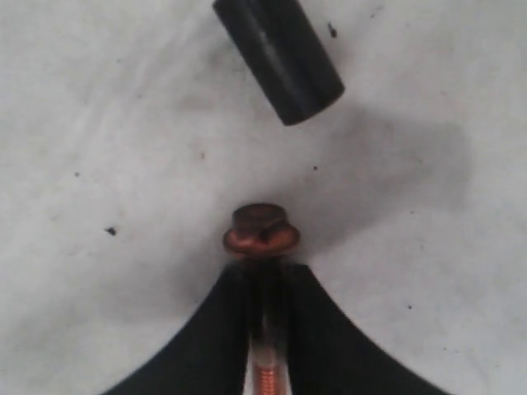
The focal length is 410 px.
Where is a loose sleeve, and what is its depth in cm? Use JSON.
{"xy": [278, 58], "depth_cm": 9.7}
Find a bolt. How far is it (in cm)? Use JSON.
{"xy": [261, 235], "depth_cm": 10.5}
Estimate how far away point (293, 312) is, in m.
0.096
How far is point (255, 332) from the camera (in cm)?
11.0
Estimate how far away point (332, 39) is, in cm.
11.6
